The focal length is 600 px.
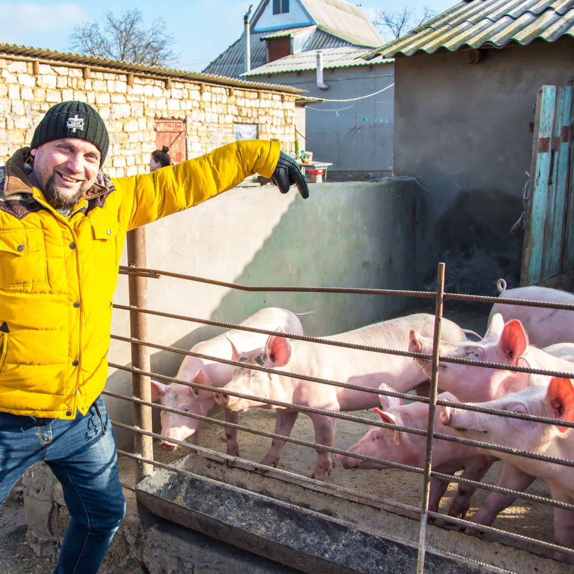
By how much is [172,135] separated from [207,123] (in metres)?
1.05

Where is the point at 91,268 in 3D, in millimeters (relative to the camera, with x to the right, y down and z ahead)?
(-634, -61, 1957)

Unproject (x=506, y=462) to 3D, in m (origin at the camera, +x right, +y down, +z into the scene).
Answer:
(0.98, 0.78, 2.69)

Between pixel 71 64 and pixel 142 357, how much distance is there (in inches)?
334

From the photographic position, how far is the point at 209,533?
96.6 inches

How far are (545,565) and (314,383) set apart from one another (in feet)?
5.65

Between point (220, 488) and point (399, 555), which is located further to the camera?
point (220, 488)

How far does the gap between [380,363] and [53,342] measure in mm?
2420

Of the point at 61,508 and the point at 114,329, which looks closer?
the point at 61,508

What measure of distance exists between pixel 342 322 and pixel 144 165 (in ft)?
22.5

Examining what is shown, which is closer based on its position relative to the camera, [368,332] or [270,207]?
[368,332]

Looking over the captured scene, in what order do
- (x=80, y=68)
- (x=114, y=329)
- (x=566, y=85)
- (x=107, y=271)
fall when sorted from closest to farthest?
(x=107, y=271) → (x=114, y=329) → (x=566, y=85) → (x=80, y=68)

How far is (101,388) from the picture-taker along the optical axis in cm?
212

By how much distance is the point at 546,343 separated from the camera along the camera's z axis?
4199 mm

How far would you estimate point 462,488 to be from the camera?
2840 millimetres

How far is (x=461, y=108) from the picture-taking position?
6.87 m

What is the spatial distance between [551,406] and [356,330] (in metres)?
2.12

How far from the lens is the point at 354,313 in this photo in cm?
634

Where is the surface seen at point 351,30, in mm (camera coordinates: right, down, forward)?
(2997, -11925, 27969)

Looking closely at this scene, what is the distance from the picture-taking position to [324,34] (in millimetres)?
24531

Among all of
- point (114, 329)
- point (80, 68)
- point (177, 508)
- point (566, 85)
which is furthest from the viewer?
point (80, 68)

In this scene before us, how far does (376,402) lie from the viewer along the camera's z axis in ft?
12.6

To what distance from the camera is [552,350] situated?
3.28 meters
